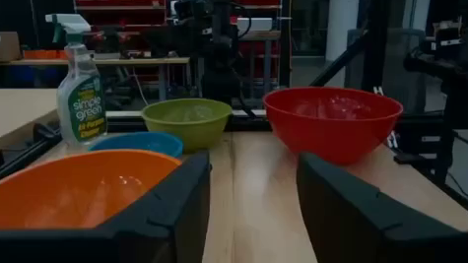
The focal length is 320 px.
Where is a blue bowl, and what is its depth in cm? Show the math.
Pixel: (156, 142)
Edges: (104, 139), (183, 146)
Size in the image = √((183 − 104)² + (146 − 139)²) = 79 px
Actual size ≈ 14.3 cm
Depth = focal length × actual size ÷ size in the image = 320 × 14.3 ÷ 79 = 57.9 cm
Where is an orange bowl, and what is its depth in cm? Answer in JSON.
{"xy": [68, 192], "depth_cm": 41.0}
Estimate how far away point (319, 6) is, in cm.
491.8
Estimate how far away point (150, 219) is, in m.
0.06
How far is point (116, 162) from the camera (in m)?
0.43
